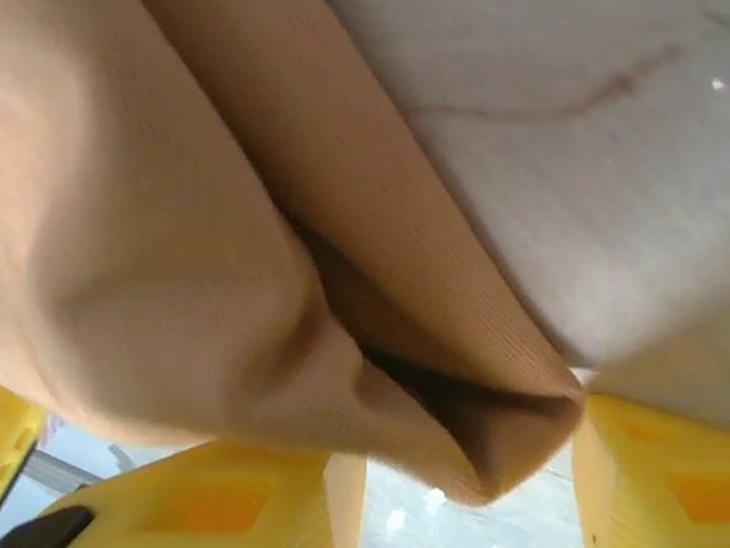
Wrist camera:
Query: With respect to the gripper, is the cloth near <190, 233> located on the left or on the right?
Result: Pretty sure it's left.
